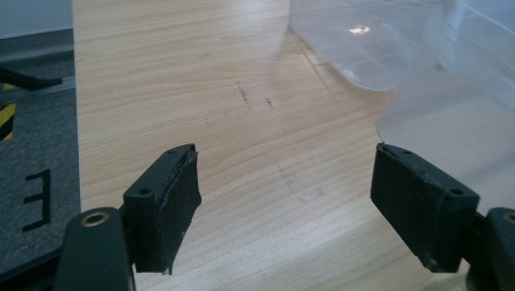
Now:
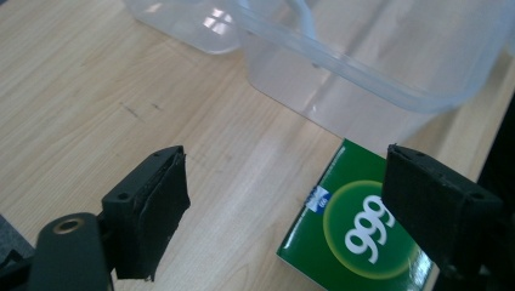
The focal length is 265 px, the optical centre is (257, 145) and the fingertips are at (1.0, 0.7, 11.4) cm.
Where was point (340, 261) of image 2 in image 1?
out of view
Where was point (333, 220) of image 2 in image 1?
out of view
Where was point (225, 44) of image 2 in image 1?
[374, 82]
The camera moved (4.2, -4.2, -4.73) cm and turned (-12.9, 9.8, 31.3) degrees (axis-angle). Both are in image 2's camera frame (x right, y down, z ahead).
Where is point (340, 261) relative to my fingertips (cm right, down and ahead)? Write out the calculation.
In image 1: out of view, so can't triangulate
Estimated depth ≈ 14.5 cm
Right of the camera = (x − centre x) × depth / focal length = (340 − 257) × 14.5 / 265 = 4.5 cm
Down from the camera = (y − centre y) × depth / focal length = (261 − 145) × 14.5 / 265 = 6.3 cm
From the fingertips = (right, down, depth) − fingertips = (4.5, 6.3, 14.5) − (1.0, 0.7, 11.4) = (3.5, 5.6, 3.1) cm
Would the fingertips close on that exact spot? no
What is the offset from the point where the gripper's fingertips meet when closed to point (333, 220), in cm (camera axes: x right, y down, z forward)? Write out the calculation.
In image 1: out of view, so can't triangulate
Estimated depth ≈ 15.4 cm
Right of the camera = (x − centre x) × depth / focal length = (333 − 257) × 15.4 / 265 = 4.4 cm
Down from the camera = (y − centre y) × depth / focal length = (220 − 145) × 15.4 / 265 = 4.4 cm
From the fingertips = (right, down, depth) − fingertips = (4.4, 4.4, 15.4) − (1.0, 0.7, 11.4) = (3.4, 3.7, 4.0) cm
Would the fingertips close on that exact spot? no
